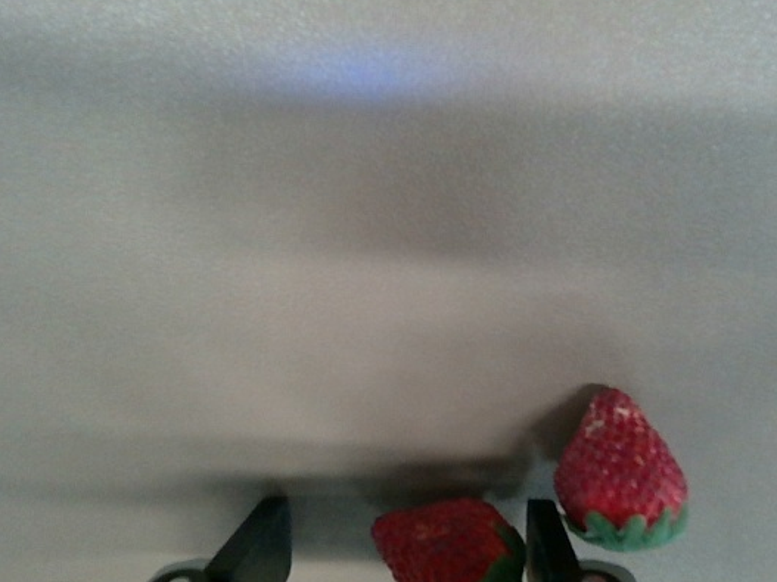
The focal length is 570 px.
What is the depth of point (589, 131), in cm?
11.7
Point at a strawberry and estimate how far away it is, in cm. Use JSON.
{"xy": [454, 557], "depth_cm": 12.9}
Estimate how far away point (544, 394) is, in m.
0.141
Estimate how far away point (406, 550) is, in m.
0.135
